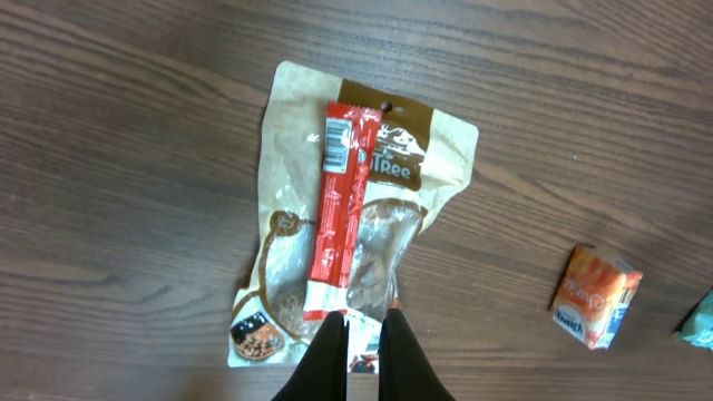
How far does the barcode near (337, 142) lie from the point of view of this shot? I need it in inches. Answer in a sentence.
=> Measured from the camera, the barcode near (337, 142) is 8.8 in away.
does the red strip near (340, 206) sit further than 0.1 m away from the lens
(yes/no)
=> Yes
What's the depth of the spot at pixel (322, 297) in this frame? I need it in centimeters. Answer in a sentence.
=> The estimated depth of the spot at pixel (322, 297) from the camera is 26.3 cm.
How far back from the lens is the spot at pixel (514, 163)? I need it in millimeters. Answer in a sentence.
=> The camera is separated from the spot at pixel (514, 163) by 292 mm.
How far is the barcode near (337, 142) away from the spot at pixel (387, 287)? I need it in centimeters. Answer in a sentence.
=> Taking depth into account, the barcode near (337, 142) and the spot at pixel (387, 287) are 12.1 cm apart.
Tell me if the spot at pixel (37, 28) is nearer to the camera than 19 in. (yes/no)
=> Yes
